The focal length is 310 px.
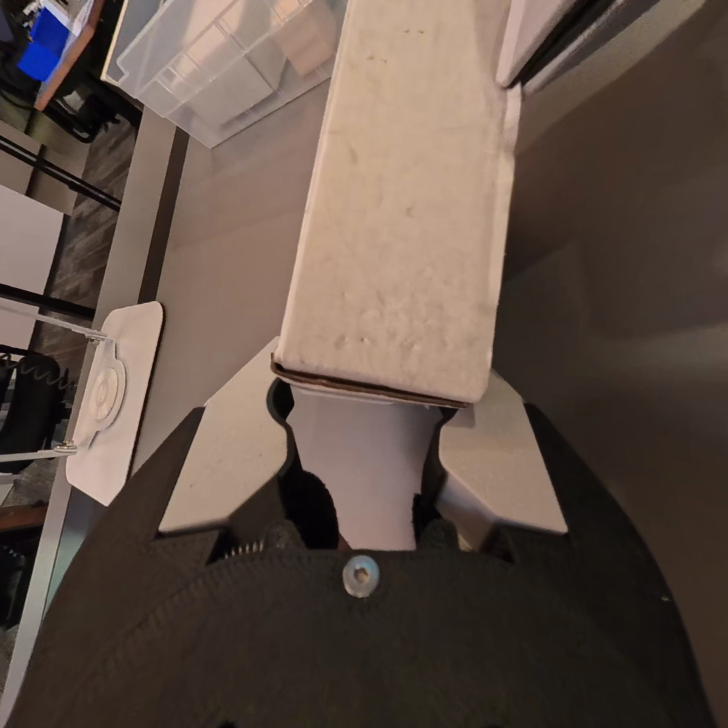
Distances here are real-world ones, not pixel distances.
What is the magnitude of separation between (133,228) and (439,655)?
1.934ft

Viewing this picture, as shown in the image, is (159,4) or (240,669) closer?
(240,669)

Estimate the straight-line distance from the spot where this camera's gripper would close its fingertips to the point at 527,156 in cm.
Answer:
13.4

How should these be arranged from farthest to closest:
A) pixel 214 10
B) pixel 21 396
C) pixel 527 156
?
pixel 21 396, pixel 214 10, pixel 527 156

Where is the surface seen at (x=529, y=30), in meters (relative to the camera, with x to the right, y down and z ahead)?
(0.039, -0.078, 0.072)

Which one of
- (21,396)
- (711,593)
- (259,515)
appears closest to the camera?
(259,515)

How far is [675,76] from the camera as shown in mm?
139

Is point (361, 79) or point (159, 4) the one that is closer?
point (361, 79)

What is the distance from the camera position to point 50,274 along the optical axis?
345.6cm

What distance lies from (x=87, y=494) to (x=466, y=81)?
500mm

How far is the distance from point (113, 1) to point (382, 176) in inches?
103.86

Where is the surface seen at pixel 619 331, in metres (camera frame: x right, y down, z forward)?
(0.110, -0.014, 0.131)

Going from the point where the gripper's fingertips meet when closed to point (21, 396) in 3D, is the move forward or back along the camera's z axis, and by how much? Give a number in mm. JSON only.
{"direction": "forward", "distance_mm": 1208}

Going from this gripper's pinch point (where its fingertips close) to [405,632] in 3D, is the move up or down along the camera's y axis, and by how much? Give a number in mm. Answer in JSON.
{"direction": "down", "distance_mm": 54}

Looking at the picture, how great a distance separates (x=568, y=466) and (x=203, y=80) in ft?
1.34

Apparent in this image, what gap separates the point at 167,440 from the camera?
7.8cm

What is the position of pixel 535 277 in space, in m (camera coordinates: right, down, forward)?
(0.086, -0.043, 0.153)

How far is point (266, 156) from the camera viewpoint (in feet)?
0.99

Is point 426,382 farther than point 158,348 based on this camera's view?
No

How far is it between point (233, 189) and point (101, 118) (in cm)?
290.4

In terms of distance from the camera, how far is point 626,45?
0.15 metres

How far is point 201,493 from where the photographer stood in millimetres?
66

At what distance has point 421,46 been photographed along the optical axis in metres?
0.08

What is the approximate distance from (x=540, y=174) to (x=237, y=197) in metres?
0.28

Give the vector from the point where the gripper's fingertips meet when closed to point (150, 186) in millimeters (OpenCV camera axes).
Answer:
(-314, -246, 298)

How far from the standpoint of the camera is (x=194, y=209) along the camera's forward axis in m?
0.36

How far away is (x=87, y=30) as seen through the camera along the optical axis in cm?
139.3
